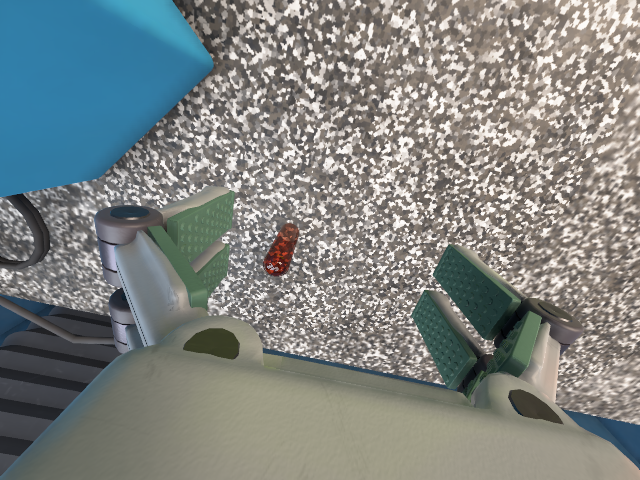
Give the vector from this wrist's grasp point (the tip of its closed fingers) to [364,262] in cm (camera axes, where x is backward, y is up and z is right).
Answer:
(-16.7, -1.8, 5.0)

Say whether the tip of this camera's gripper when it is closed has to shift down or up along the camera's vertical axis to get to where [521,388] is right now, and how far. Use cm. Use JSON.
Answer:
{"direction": "down", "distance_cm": 1.8}

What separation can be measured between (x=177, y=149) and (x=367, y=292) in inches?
11.12

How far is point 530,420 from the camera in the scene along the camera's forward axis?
3.8cm

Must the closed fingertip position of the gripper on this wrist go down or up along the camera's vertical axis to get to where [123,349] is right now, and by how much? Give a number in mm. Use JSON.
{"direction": "down", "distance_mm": 27}

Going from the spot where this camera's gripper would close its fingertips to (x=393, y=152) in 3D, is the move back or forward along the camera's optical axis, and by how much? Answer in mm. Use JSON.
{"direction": "forward", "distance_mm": 112}

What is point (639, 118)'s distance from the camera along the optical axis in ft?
0.722

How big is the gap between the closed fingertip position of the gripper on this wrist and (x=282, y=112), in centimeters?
17.6

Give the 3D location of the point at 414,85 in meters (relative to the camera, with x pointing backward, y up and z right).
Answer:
(-0.216, 0.144, 0.088)

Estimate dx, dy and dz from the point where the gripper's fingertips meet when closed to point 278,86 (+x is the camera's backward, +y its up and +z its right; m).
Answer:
(-0.092, 0.157, -0.046)

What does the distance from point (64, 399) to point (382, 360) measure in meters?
0.505

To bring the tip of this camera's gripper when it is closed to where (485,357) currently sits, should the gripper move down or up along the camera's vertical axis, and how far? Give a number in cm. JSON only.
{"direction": "down", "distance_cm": 3.7}

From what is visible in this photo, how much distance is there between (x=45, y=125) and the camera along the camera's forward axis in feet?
0.485

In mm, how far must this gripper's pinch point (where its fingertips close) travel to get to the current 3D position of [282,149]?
163

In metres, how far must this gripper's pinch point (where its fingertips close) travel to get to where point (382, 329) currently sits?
0.259

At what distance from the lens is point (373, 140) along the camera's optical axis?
0.237 metres

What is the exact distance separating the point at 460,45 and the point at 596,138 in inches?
6.57

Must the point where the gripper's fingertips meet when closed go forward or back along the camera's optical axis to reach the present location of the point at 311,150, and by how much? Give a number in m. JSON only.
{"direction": "forward", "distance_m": 0.115}

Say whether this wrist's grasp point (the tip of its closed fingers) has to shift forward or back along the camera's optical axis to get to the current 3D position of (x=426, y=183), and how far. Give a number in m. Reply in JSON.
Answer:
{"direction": "forward", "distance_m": 0.124}

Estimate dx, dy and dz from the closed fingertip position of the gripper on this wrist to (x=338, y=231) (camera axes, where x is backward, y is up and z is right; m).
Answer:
(-0.151, 0.021, 0.015)
